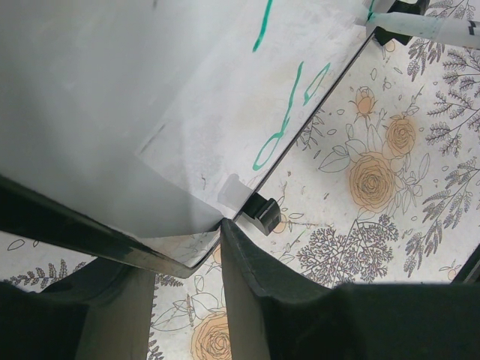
Which way should the white marker near 451,31 slide to reach the nearer side edge of the photo, right or left?
A: left
B: right
B
If the camera swivels sideways, in which direction, right or left, does the whiteboard near 115,100 get centred before it is lost?
A: right
B: left
B
If the white marker near 451,31 were knocked straight sideways toward the farther of the photo's left and right edges, which edge would it head for, left or right?
A: left
B: right
A
